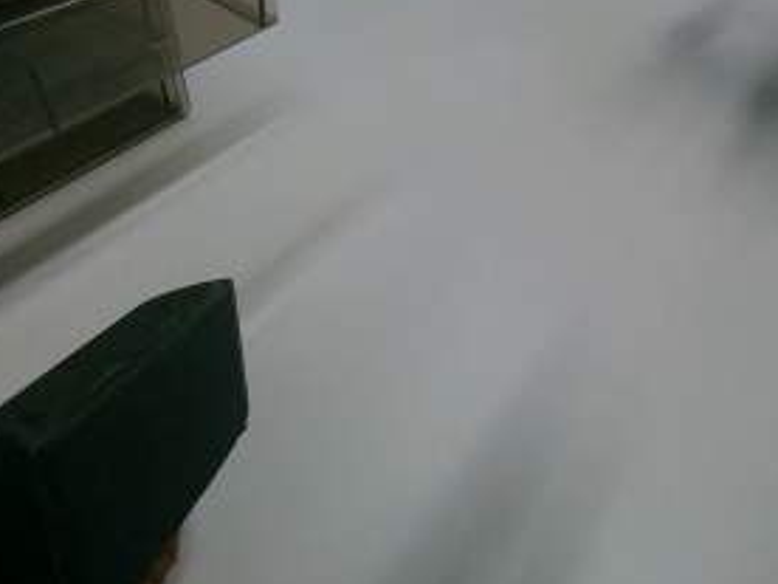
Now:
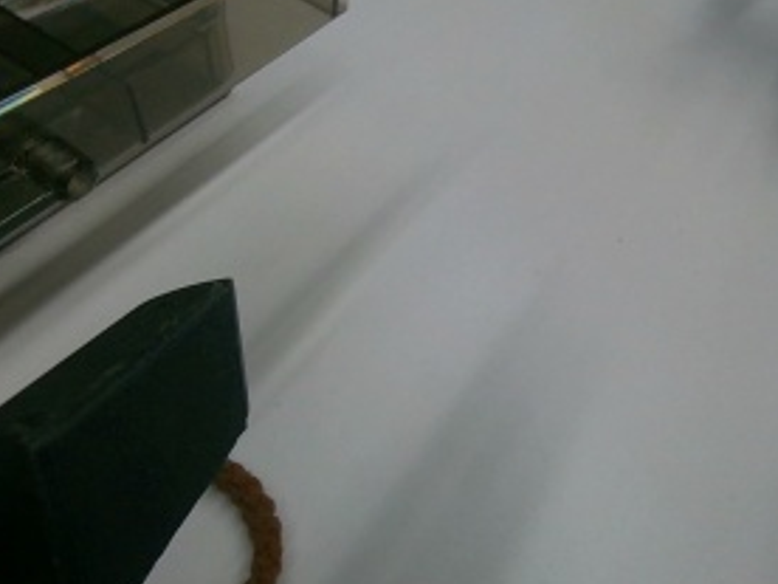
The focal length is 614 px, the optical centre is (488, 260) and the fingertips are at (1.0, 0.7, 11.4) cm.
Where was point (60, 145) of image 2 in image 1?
out of view
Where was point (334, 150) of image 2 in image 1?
[280, 169]
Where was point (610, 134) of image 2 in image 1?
[560, 154]
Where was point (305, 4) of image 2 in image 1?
[234, 15]
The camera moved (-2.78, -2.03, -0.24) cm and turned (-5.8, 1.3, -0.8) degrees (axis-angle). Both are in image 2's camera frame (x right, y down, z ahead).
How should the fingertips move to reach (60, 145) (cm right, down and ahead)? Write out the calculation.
Same point in image 1: out of view, so can't triangulate
Depth by eye: about 12.0 cm
Right of the camera = (x - centre x) * depth / focal length = (60 - 488) * 12.0 / 614 = -8.4 cm
Down from the camera = (y - centre y) * depth / focal length = (145 - 260) * 12.0 / 614 = -2.2 cm
From the fingertips = (right, down, depth) - fingertips = (-8.4, -2.2, 12.0) - (1.0, 0.7, 11.4) = (-9.4, -2.9, 0.6) cm
Between the fingers? no
